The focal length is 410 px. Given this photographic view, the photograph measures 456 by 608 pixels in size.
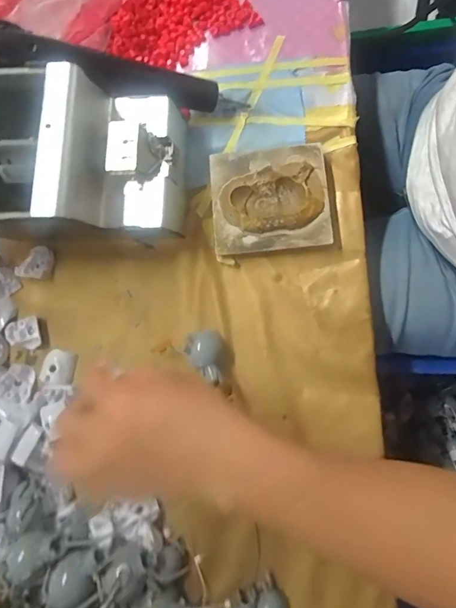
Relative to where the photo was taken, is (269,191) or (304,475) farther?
(269,191)

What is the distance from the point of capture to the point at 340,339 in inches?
16.27

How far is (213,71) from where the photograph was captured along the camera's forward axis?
0.419 meters

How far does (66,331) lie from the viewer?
18.27 inches

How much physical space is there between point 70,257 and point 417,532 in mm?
385

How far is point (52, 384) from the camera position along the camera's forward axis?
454mm

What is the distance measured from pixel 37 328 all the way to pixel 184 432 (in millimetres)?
259

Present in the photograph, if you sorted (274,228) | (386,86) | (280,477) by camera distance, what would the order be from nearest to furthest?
(280,477) < (274,228) < (386,86)

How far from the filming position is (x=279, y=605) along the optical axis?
1.411 feet

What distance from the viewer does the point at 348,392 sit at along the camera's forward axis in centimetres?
41.6

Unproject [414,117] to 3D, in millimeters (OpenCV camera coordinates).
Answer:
(247, -246, 482)

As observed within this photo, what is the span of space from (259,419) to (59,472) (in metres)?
0.183

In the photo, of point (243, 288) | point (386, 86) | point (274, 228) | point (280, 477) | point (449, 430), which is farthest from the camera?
point (449, 430)

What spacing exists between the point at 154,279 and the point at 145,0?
0.320m

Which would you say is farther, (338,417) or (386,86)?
(386,86)

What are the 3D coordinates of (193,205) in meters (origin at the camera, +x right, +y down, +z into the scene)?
(-0.036, -0.107, 0.427)

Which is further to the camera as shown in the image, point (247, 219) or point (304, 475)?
point (247, 219)

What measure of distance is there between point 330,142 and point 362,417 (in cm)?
27.2

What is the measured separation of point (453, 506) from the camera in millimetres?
262

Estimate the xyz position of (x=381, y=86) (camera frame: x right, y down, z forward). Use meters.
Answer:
(0.213, -0.301, 0.500)

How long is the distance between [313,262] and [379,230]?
0.533 ft

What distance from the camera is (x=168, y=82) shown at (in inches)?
14.38

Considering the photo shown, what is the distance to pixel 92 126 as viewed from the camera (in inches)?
13.92
